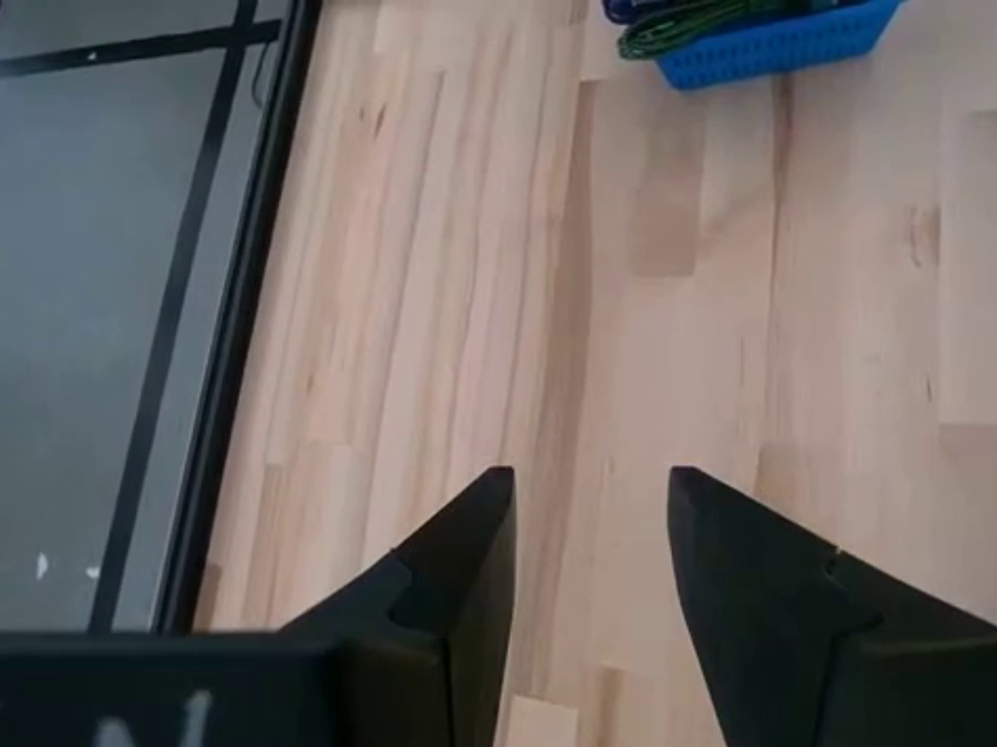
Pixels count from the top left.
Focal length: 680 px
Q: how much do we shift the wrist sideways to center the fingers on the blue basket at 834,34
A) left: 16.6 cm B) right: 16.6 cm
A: B
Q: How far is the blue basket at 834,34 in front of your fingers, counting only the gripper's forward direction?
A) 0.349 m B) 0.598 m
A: A
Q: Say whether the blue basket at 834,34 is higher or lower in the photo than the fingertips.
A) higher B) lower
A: A
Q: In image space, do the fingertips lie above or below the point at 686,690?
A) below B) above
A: B
